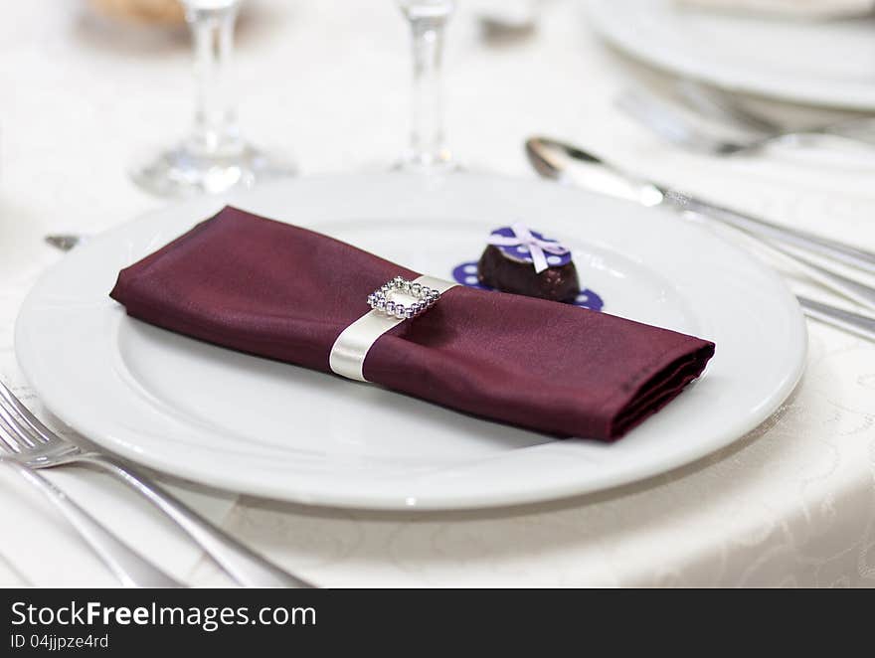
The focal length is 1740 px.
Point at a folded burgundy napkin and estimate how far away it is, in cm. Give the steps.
Pixel: (419, 352)
Endpoints: (120, 272), (677, 392)
Span in pixels = sqrt((677 - 120)**2 + (392 - 272)**2) = 570 px
Physical span ~ 21.5 cm
Distance from the camera = focal length * physical span / span in pixels = 1740 * 21.5 / 570 = 65.6 cm
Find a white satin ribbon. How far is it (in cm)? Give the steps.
Pixel: (369, 335)
Endpoints: (331, 368), (439, 278)
Span in pixels = sqrt((439 - 331)**2 + (368 - 278)**2) = 141 px
Physical span ~ 5.2 cm
Distance from the camera = focal length * physical span / span in pixels = 1740 * 5.2 / 141 = 64.2 cm
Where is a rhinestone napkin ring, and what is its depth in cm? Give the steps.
Pixel: (407, 289)
Endpoints: (368, 299), (439, 297)
Span in pixels = sqrt((439 - 368)**2 + (299 - 297)**2) = 71 px
Physical span ~ 2.7 cm
Distance from the camera = focal length * physical span / span in pixels = 1740 * 2.7 / 71 = 66.2 cm
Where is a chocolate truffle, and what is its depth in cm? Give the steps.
Pixel: (523, 270)
Endpoints: (481, 255), (580, 287)
Span in pixels = sqrt((580 - 481)**2 + (287 - 255)**2) = 104 px
Physical span ~ 4.4 cm
Distance from the camera = focal length * physical span / span in pixels = 1740 * 4.4 / 104 = 73.6 cm
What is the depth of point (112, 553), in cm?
58.2
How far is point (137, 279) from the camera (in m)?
0.682
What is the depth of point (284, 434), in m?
0.624
